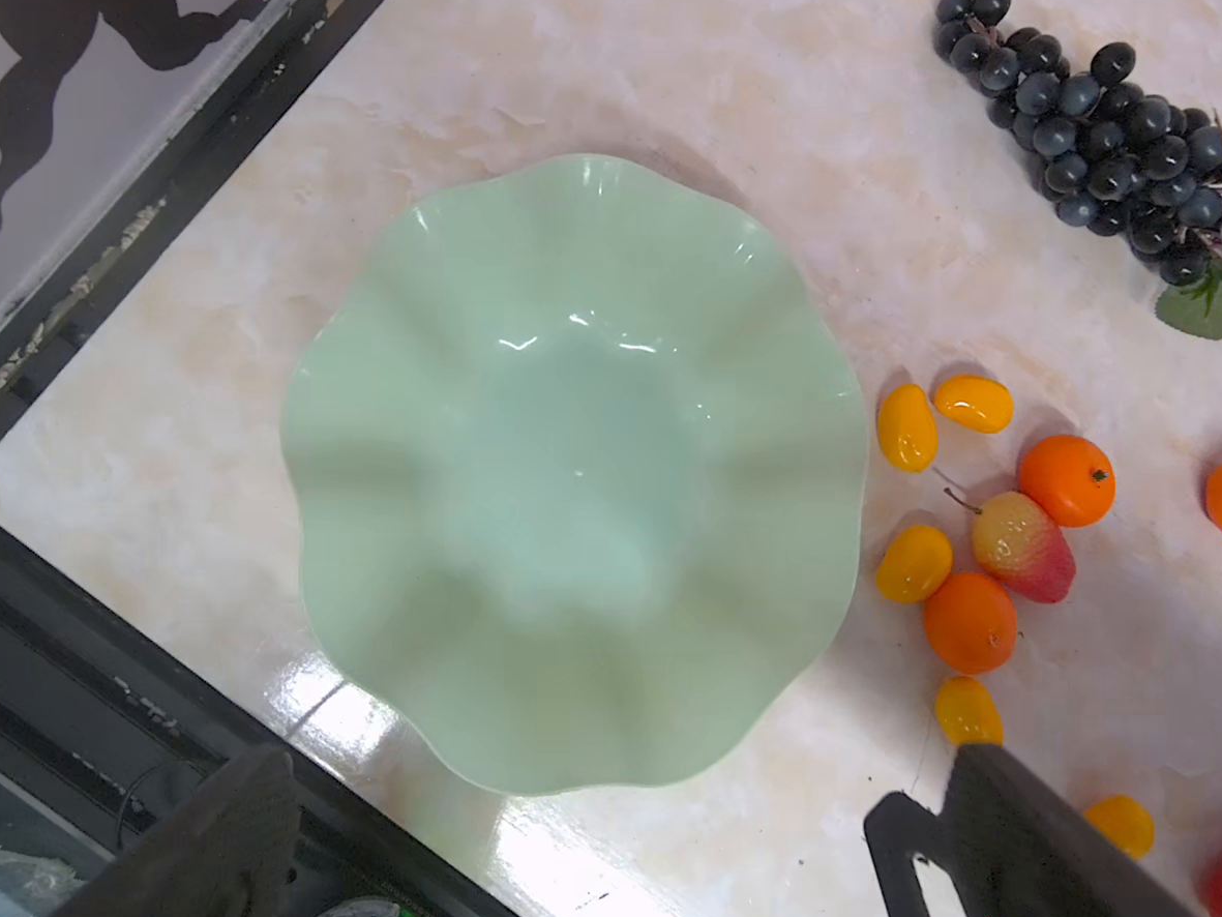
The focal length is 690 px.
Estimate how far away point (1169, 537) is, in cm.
37.1
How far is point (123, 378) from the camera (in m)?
0.306
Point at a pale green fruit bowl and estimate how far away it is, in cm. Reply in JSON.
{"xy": [363, 406], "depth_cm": 28.5}
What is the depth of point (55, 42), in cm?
29.2
